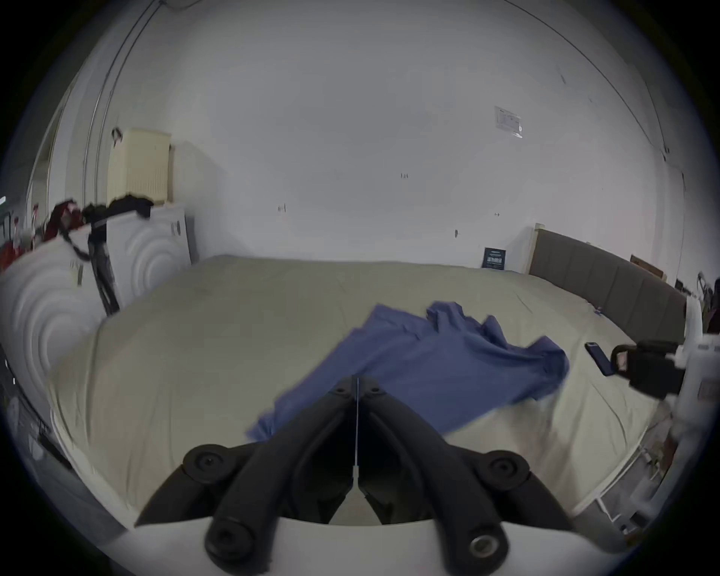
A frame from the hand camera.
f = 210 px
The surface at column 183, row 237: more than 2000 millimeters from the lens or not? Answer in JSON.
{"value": false}
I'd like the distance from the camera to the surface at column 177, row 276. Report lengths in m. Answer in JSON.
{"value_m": 0.723}
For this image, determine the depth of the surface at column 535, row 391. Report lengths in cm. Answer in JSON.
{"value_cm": 28.8}
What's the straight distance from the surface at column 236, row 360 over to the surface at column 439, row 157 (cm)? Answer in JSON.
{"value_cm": 123.9}
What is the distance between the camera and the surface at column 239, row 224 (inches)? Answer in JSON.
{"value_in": 42.1}
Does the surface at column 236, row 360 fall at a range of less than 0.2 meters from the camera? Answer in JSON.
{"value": false}
